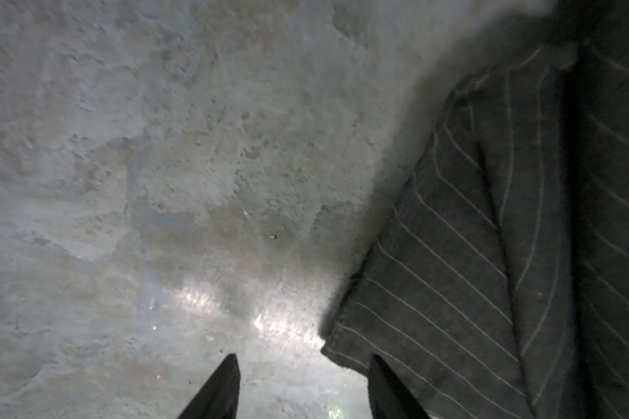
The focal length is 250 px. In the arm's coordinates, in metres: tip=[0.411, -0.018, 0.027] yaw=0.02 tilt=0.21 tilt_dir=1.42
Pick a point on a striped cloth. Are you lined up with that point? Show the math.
Striped cloth: at (460, 302)
Spot straight below the gripper: (300, 327)
Error right in the image ≈ 0.073 m
Error up in the image ≈ 0.011 m
Image right, in the arm's axes = (cos(yaw), sin(yaw)) = (cos(0.02), sin(0.02)) = (1.000, 0.020)
Image up, in the arm's axes = (-sin(yaw), cos(yaw)) = (-0.020, 1.000)
Move = error right × image right + error up × image up = 0.073 × (1.000, 0.020) + 0.011 × (-0.020, 1.000) = (0.073, 0.012) m
Target = tip + move = (0.411, -0.018) + (0.073, 0.012) = (0.484, -0.006) m
Distance to move = √(0.073² + 0.012²) = 0.074 m
Lined up (within 0.02 m)? 0.074 ≥ 0.02, so no
